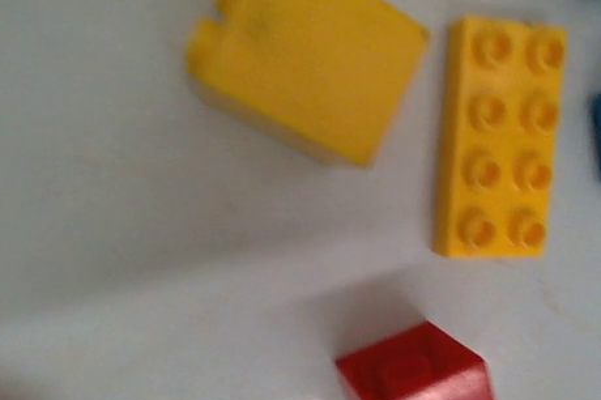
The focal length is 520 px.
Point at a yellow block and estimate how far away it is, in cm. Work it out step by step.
Location: (308, 72)
Endpoints: (215, 5), (401, 98)
Span in pixels = sqrt((401 - 215)**2 + (98 - 5)**2) = 208 px
True span ~ 4.1 cm
Depth = focal length * true span / span in pixels = 520 * 4.1 / 208 = 10.2 cm
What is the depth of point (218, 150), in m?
0.129
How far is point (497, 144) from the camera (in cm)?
13.9
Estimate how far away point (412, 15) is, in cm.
13.6
